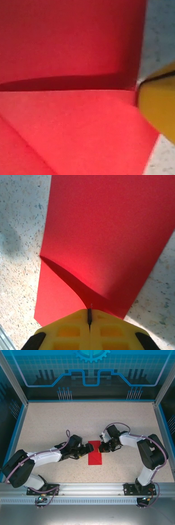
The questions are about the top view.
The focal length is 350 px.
**Question:** Between point (146, 5) and point (8, 118), which is at greater depth?
[A] point (8, 118)
[B] point (146, 5)
**Answer:** [B] point (146, 5)

**Question:** Tell me the distance between the camera and point (55, 90).
[A] 52 millimetres
[B] 154 millimetres
[C] 89 millimetres
**Answer:** [B] 154 millimetres

**Question:** Please compare point (39, 123) and point (112, 111) and say which is nearer to the camera.
[A] point (112, 111)
[B] point (39, 123)
**Answer:** [B] point (39, 123)

**Question:** Estimate the distance from the camera to point (50, 111).
[A] 155 millimetres
[B] 78 millimetres
**Answer:** [A] 155 millimetres

**Question:** From the camera, how far is point (43, 140)?
[A] 156 millimetres
[B] 80 millimetres
**Answer:** [A] 156 millimetres

